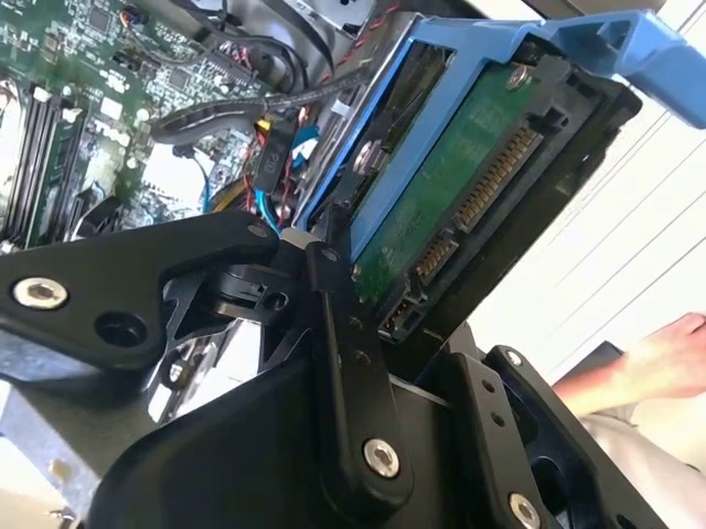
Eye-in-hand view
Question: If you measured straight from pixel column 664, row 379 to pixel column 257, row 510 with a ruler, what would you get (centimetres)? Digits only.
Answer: 68.8

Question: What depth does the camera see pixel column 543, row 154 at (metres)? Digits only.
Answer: 0.090

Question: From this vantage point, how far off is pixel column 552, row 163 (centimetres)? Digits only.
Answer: 9.0

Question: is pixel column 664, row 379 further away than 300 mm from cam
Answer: yes

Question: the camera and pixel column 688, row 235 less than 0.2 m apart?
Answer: no

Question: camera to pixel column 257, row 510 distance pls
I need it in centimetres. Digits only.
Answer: 5.8

